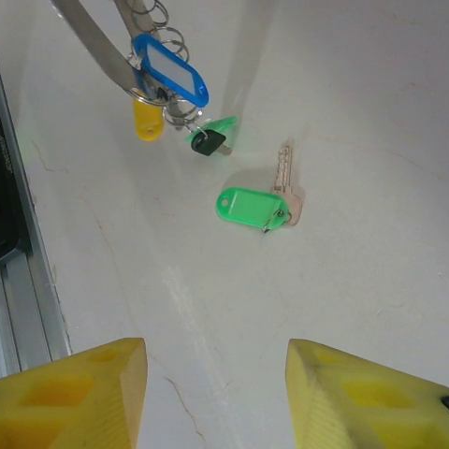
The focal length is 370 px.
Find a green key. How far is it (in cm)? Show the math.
Location: (264, 210)
Edges: (248, 225), (258, 192)
Size in pixels = sqrt((258 - 248)^2 + (225 - 192)^2) = 34 px
True size: about 2.2 cm
Distance = focal length * true size / size in pixels = 370 * 2.2 / 34 = 23.9 cm
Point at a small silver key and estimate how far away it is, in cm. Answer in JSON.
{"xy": [282, 189], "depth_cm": 22.8}
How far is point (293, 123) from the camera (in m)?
0.238
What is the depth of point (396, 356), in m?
0.184
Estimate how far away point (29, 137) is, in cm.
33.4
